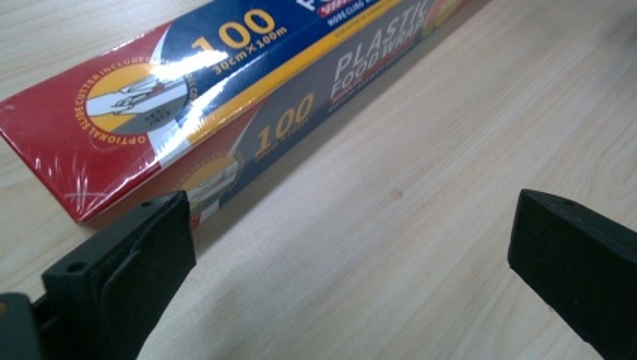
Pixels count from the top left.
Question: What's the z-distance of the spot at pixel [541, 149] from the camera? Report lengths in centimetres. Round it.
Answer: 19cm.

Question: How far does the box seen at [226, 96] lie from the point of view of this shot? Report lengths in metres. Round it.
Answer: 0.11m.

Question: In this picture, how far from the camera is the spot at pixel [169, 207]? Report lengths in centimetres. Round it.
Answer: 8cm.

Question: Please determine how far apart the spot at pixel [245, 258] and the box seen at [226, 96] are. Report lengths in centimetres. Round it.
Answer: 7cm.

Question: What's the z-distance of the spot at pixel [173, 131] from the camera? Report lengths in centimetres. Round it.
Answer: 10cm.

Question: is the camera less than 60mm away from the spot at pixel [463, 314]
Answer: No.

